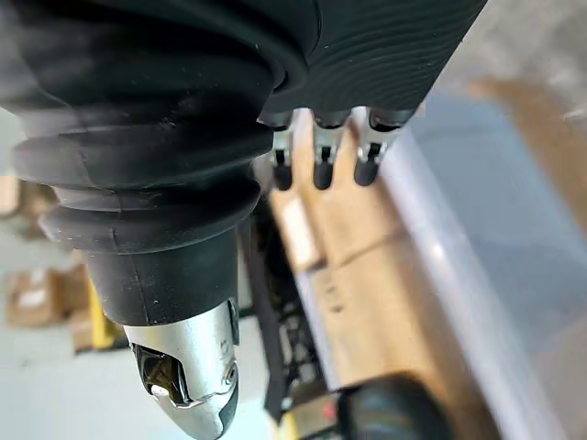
1. What's the depth of pixel (x=58, y=236) in this frame in millimeters? A rough figure will do.
58 millimeters
2. What's the depth of pixel (x=19, y=52) in this frame in millimeters? A rough figure will do.
37 millimeters
3. What's the depth of pixel (x=275, y=76) in this frame in millimeters? A rough figure will do.
63 millimeters
4. What's the depth of pixel (x=348, y=78) in this frame in millimeters? A rough figure will do.
77 millimeters
5. What's the depth of pixel (x=215, y=309) in this frame in millimeters? A rough figure will do.
80 millimeters
6. What's the depth of pixel (x=203, y=393) in this frame in millimeters? A rough figure will do.
90 millimeters
7. Depth to pixel (x=38, y=16), please. In millimeters, please. A rough figure will do.
39 millimeters
8. What's the length of the vector from pixel (x=38, y=16) to pixel (x=348, y=78) in millimeters? A rough figure will do.
66 millimeters
